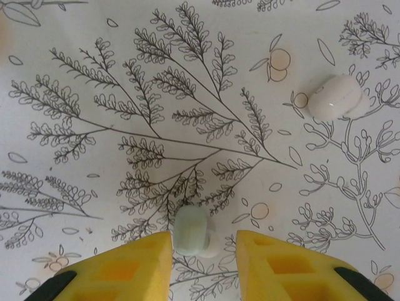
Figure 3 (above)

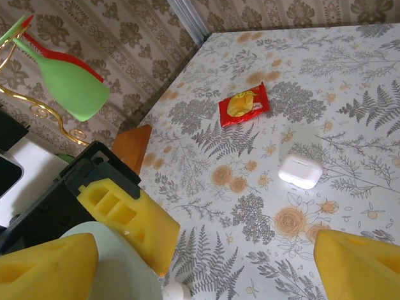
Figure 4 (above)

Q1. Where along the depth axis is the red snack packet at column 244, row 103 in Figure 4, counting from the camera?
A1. It's about 49.2 cm away.

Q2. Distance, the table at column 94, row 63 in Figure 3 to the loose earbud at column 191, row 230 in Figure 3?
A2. Best guess: 7.7 cm.

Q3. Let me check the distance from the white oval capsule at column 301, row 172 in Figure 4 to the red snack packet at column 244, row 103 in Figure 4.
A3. The distance is about 19.7 cm.

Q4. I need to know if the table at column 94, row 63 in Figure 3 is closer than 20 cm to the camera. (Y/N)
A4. Y

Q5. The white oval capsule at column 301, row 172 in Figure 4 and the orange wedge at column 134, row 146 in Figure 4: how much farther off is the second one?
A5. The orange wedge at column 134, row 146 in Figure 4 is 28.3 cm farther back.

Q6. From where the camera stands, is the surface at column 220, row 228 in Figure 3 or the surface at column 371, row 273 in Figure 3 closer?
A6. The surface at column 220, row 228 in Figure 3 is the nearer one.

